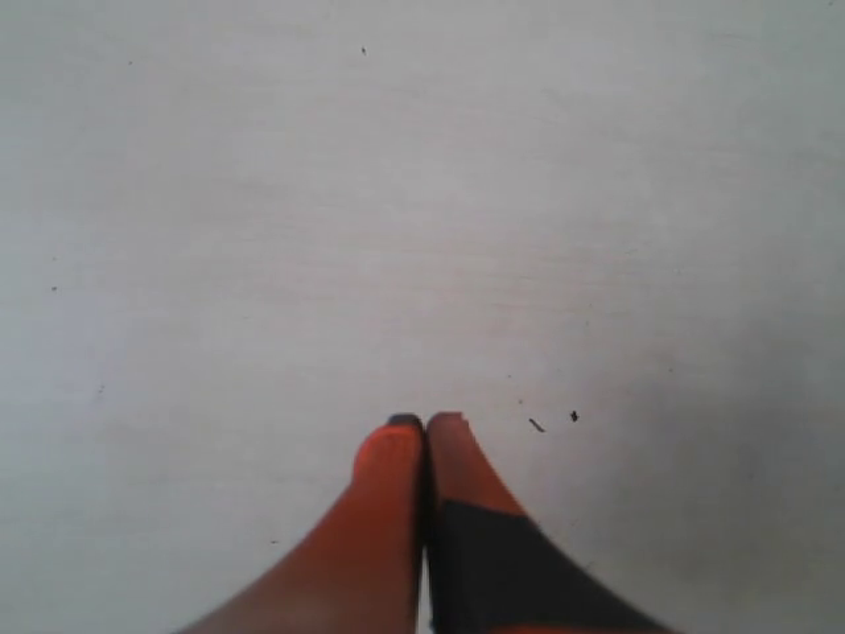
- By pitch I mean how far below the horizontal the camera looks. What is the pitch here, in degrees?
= 76
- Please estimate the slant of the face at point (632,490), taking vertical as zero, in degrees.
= 90
